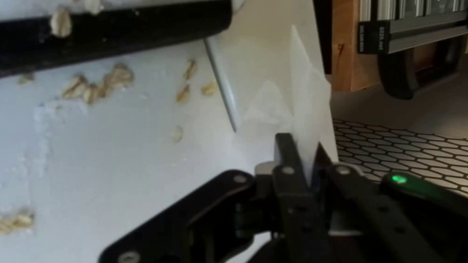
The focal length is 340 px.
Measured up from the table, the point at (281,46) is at 0 mm.
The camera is 135 mm above the table.
